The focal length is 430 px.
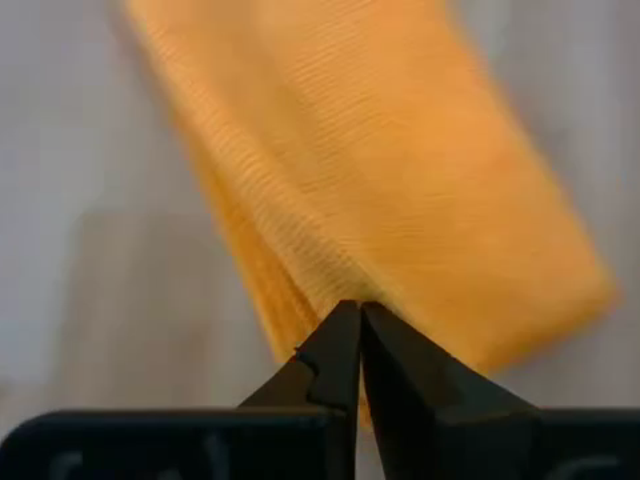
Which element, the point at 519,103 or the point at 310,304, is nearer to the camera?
the point at 310,304

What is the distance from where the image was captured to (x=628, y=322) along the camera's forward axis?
0.142 metres

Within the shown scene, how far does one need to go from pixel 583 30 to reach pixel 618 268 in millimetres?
91

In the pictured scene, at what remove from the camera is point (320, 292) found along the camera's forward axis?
11.4 centimetres

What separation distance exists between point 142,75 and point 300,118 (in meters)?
0.051

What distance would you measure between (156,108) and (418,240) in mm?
87

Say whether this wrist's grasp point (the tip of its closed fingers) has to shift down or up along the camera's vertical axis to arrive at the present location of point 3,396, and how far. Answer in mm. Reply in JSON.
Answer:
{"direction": "down", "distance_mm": 20}

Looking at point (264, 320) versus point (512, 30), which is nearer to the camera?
point (264, 320)

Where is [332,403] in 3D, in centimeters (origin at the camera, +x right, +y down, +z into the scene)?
(0.2, 2.2, 5.8)

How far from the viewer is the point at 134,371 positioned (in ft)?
0.377

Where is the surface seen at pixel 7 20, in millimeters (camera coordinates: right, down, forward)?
(-93, -65, 128)

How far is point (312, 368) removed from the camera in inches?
2.72

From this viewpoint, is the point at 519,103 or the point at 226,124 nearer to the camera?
the point at 226,124

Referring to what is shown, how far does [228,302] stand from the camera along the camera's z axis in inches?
4.83

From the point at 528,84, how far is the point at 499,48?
1.7cm

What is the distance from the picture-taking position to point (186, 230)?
0.124 meters

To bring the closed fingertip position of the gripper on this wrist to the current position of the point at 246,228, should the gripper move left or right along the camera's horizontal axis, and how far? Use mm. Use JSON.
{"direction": "left", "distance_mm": 32}

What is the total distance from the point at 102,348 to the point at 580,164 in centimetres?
16.4

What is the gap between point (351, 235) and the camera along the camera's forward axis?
120mm

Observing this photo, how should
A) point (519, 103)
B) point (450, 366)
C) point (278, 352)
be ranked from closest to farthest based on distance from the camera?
1. point (450, 366)
2. point (278, 352)
3. point (519, 103)

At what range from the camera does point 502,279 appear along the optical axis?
124 mm

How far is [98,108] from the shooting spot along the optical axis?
5.00 inches

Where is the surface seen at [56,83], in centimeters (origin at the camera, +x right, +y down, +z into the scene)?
(-7.7, -4.6, 12.6)

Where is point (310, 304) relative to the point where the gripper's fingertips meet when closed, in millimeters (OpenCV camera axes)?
(-13, -2, 12)

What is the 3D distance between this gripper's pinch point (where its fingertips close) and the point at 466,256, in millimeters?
38

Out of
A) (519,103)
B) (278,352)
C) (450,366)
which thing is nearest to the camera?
(450,366)

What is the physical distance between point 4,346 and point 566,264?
0.520ft
